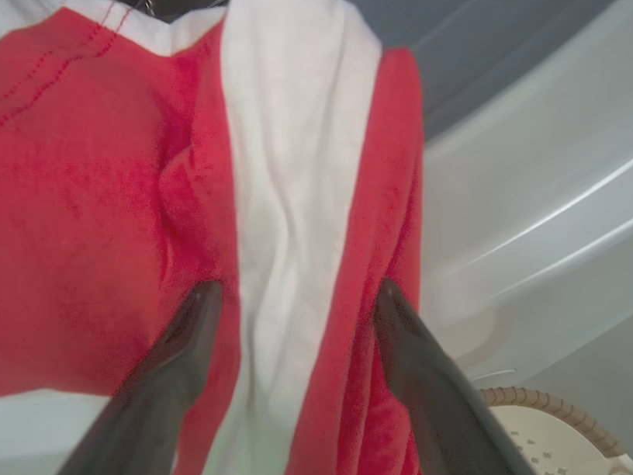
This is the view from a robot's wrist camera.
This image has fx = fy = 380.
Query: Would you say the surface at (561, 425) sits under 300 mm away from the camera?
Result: Yes
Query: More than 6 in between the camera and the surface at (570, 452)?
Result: Yes
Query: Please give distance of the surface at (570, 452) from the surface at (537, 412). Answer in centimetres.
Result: 3.3 cm
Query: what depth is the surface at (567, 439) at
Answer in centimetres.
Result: 22.2 cm
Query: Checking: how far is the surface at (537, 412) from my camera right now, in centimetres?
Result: 22.5 cm
